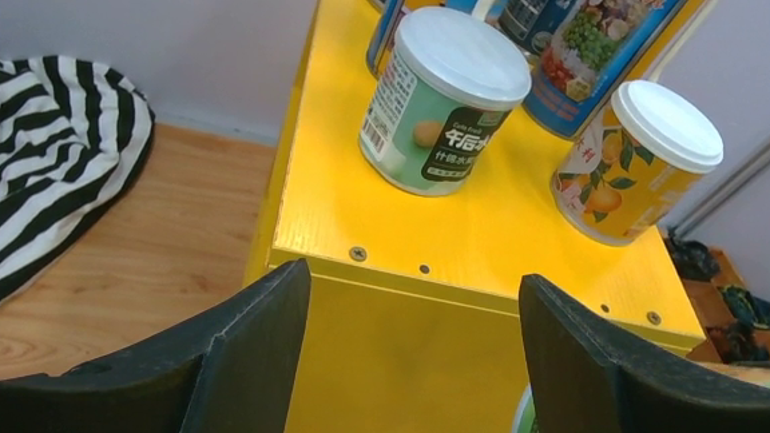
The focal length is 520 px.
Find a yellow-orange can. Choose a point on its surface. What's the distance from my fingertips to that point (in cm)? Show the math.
Where the fingertips would meet: pixel (413, 281), depth ~ 14.9 cm
Yellow-orange can: pixel (650, 145), depth ~ 25.9 cm
Forward = object depth - fingertip depth = 25.9 - 14.9 = 11.0 cm
Right of the fingertips ~ 11.8 cm
Down from the fingertips ~ -5.4 cm
Distance = sqrt(forward**2 + right**2 + down**2) = sqrt(11.0**2 + 11.8**2 + (-5.4)**2) = 17.0 cm
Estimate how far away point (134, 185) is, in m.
0.617
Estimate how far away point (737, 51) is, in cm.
75.6
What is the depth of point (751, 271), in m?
0.915
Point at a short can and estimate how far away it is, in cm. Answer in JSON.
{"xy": [451, 84], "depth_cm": 22.0}
